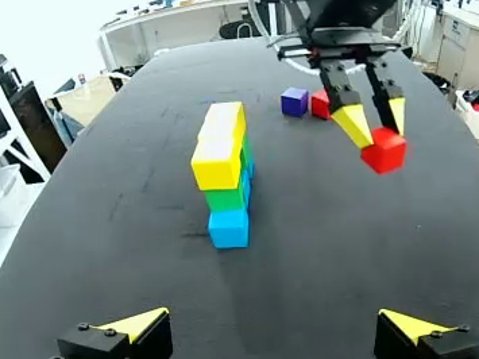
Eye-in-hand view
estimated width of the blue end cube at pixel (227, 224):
0.034 metres
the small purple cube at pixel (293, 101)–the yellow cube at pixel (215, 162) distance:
0.223 metres
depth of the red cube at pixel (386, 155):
0.230 metres
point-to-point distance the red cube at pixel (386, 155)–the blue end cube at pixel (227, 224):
0.149 metres
